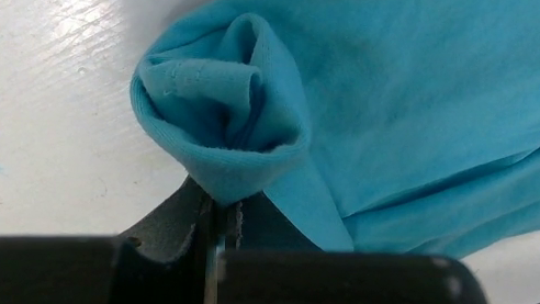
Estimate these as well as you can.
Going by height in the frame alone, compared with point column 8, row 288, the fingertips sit higher.
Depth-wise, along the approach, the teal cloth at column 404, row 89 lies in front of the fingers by 0.03 m.
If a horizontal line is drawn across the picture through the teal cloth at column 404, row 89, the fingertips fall below it.
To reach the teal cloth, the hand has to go right.
